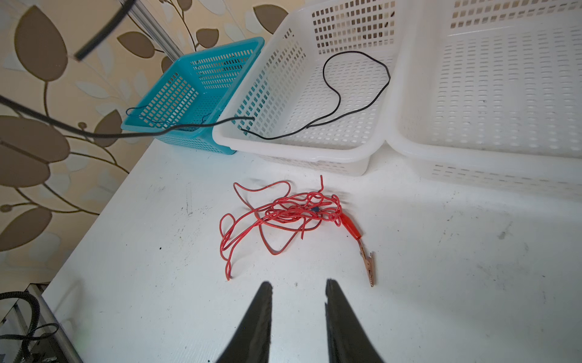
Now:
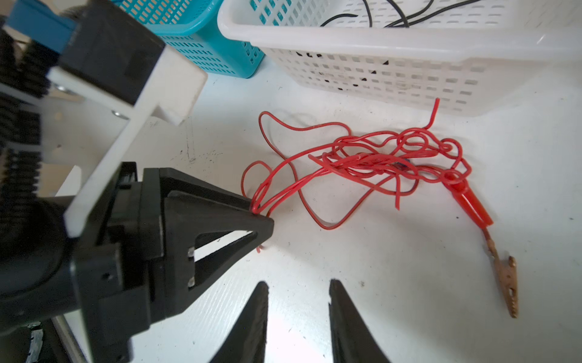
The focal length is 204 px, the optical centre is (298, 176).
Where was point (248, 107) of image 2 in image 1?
[230, 175]
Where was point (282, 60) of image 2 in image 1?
[250, 153]
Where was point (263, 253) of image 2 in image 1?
[236, 275]
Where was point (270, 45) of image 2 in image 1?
[241, 150]
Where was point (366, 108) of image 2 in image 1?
[302, 173]
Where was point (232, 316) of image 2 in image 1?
[214, 322]
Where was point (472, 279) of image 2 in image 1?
[353, 271]
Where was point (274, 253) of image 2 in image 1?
[243, 273]
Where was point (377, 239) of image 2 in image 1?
[305, 254]
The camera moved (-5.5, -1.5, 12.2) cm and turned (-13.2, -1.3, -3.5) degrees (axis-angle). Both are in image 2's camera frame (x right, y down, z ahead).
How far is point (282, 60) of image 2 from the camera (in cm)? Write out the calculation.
In image 1: (250, 153)
Lens distortion: small, but non-square pixels can throw off triangulation
Depth ≈ 20.0 cm
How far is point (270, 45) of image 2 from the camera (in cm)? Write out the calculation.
In image 1: (241, 150)
Lens distortion: small, but non-square pixels can throw off triangulation
Depth ≈ 15.1 cm
